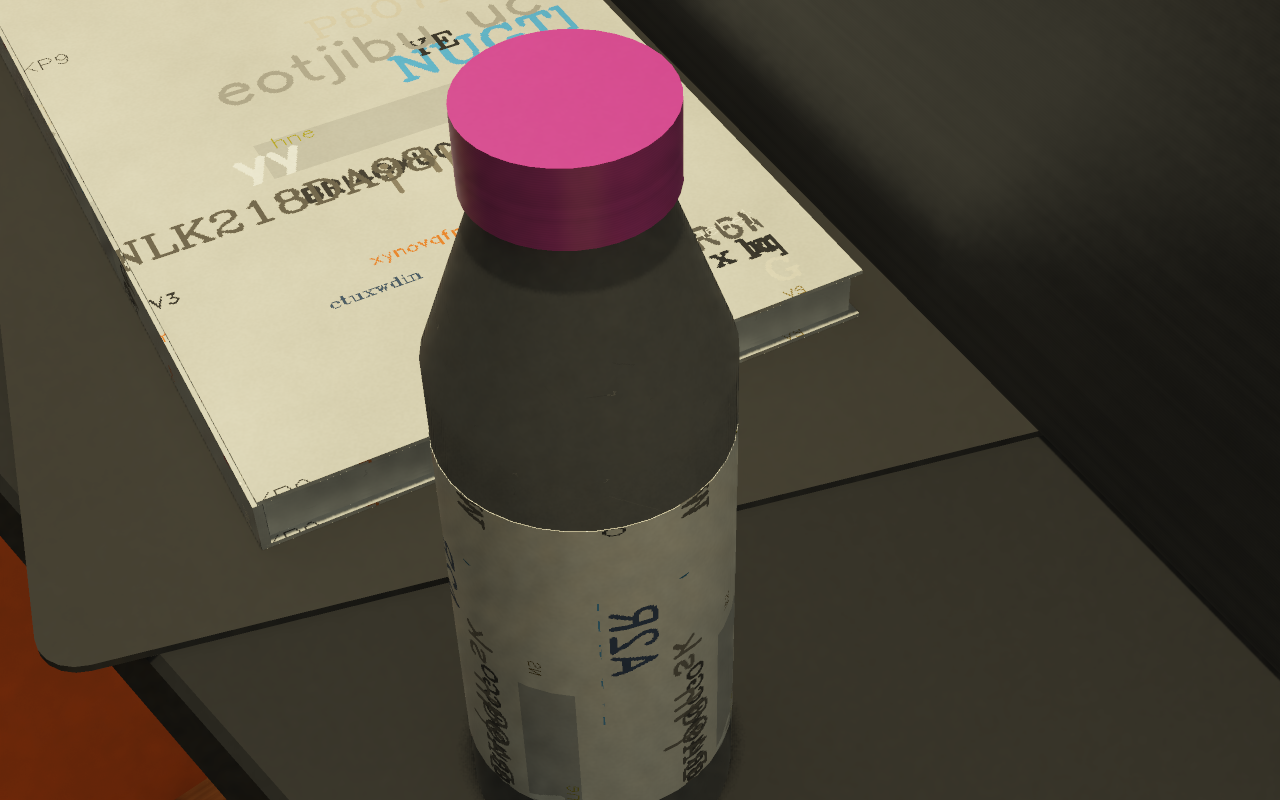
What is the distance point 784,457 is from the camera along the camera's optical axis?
15.36 inches

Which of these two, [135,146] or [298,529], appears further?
[135,146]

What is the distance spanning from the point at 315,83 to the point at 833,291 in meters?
0.14

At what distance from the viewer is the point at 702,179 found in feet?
1.42

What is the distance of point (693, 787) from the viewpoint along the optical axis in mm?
322

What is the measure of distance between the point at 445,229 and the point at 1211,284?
171mm

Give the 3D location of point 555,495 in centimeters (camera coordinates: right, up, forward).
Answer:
(-1.2, -1.3, 26.2)

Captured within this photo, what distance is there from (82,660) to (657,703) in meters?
0.12

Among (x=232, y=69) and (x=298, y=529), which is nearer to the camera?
(x=298, y=529)

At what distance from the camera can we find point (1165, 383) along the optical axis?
0.35m

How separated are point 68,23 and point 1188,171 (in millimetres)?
292

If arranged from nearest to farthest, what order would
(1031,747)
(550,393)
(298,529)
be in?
(550,393) → (1031,747) → (298,529)

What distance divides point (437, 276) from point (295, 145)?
0.06 metres

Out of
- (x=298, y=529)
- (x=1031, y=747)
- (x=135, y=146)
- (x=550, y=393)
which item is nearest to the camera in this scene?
(x=550, y=393)

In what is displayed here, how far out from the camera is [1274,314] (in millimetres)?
314

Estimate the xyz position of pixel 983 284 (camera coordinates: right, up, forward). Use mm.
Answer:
(70, 24, 393)

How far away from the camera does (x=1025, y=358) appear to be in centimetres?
38.8

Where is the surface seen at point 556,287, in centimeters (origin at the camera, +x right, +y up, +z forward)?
(-1.1, 1.4, 24.6)

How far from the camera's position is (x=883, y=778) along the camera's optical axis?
1.105 feet

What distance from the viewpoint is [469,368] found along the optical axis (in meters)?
0.26

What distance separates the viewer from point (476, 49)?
472 mm

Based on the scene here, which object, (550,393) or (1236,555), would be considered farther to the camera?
(1236,555)

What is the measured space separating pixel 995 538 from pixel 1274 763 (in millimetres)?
68
